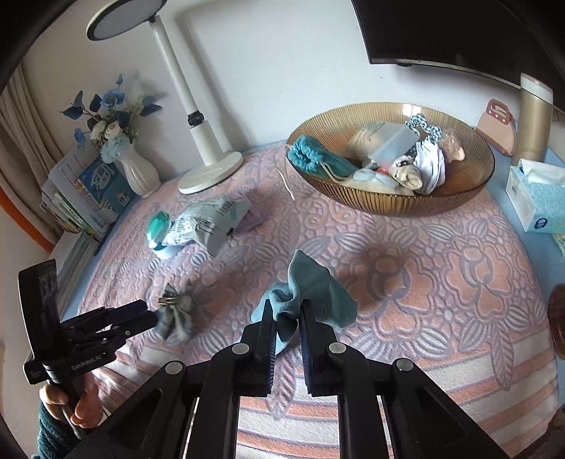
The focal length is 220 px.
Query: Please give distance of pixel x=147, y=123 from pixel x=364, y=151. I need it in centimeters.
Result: 54.9 cm
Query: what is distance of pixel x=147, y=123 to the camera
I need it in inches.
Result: 16.8 in
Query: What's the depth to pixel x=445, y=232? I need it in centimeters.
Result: 18.5 cm
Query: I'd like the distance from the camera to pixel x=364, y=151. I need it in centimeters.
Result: 24.8 cm
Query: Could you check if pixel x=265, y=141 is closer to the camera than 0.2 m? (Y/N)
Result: N
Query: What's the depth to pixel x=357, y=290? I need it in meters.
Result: 0.185 m
